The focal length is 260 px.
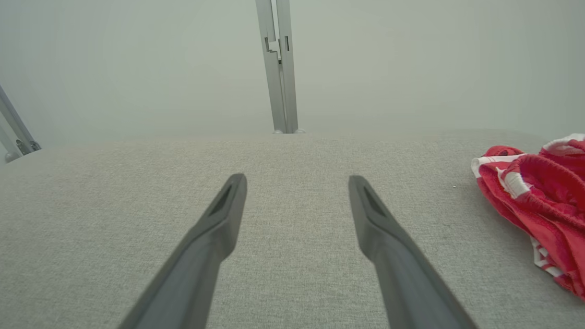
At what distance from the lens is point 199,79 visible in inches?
28.96

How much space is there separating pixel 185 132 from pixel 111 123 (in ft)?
0.90

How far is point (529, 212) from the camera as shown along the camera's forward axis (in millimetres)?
219

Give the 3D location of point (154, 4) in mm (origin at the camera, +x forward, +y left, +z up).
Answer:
(642, 361, 419)

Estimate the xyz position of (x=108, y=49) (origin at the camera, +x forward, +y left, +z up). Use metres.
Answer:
(0.717, 0.537, 0.338)

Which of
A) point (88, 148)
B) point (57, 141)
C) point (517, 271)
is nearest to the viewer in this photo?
point (517, 271)

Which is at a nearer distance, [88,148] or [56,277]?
[56,277]

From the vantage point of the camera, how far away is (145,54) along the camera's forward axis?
2.342 ft

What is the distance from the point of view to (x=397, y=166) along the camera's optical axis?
1.141 ft

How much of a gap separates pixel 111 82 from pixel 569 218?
1019 mm

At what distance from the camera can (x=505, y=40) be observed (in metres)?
0.60

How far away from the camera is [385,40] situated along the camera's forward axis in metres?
0.63

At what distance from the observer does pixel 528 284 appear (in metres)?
0.20

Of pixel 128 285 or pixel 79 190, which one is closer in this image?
pixel 128 285

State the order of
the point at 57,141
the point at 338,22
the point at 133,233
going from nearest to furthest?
the point at 133,233 → the point at 338,22 → the point at 57,141

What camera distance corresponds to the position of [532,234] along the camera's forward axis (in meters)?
0.21

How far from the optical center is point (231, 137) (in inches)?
18.84

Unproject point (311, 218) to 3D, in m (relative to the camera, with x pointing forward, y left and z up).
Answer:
(0.276, -0.020, -0.057)

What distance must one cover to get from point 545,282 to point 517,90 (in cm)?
65.7

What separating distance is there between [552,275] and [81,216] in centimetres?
48.7

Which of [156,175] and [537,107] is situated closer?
[156,175]

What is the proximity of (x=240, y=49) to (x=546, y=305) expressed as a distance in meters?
0.73

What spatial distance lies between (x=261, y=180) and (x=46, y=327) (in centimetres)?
24.5
